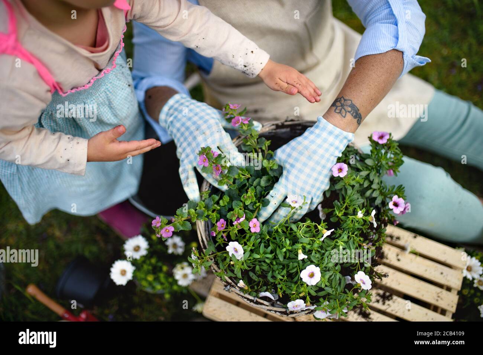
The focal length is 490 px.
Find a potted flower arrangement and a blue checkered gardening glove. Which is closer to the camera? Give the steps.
Potted flower arrangement: pixel (291, 247), depth: about 78.5 cm
Blue checkered gardening glove: pixel (195, 136), depth: about 86.5 cm
Depths: 78.5 < 86.5
Closer to the camera: potted flower arrangement
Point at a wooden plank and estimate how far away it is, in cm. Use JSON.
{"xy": [418, 288], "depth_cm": 103.8}
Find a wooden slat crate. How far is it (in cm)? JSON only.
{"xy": [392, 295], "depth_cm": 102.4}
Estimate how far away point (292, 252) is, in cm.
79.9
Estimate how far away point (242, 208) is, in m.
0.804
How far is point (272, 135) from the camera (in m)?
0.910
